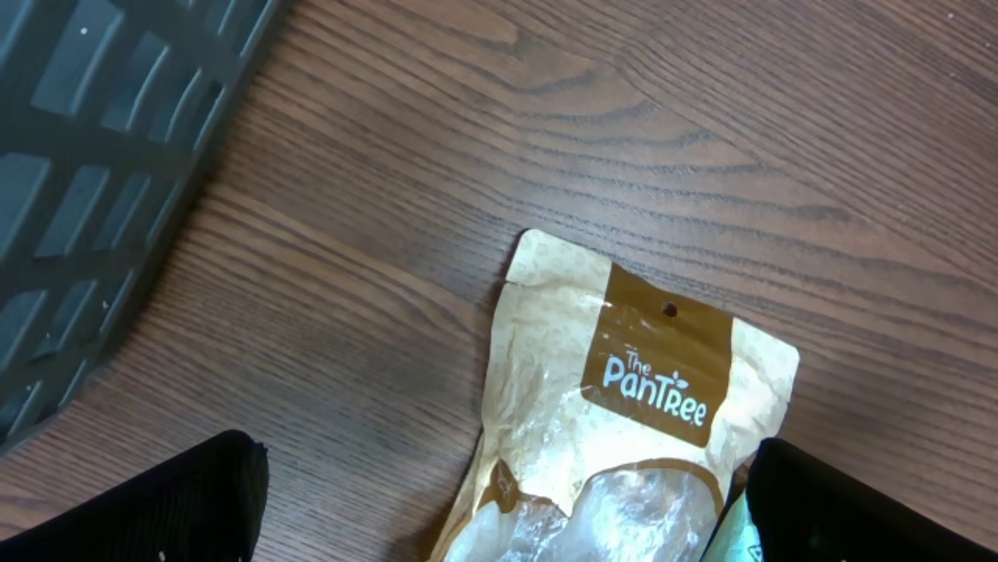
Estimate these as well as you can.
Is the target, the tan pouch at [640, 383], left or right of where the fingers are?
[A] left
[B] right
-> B
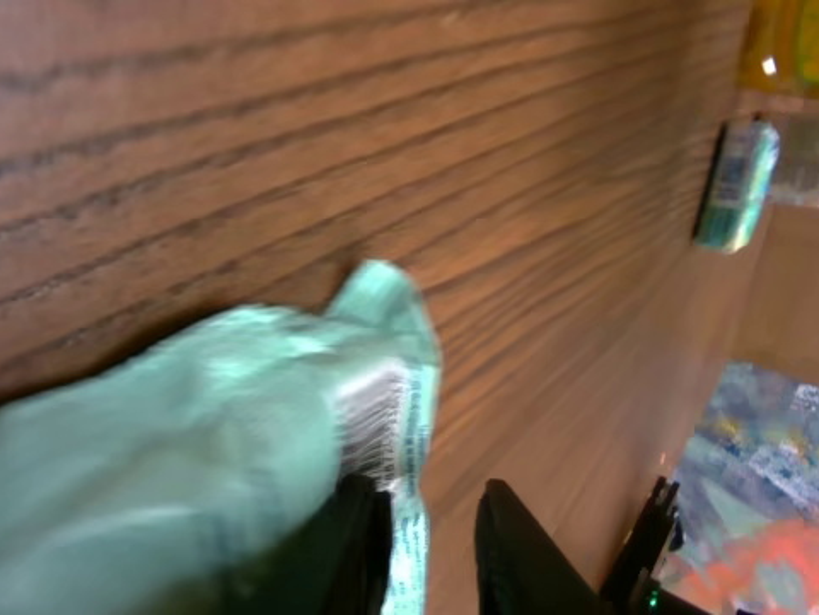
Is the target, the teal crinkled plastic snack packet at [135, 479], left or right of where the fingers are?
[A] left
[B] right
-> A
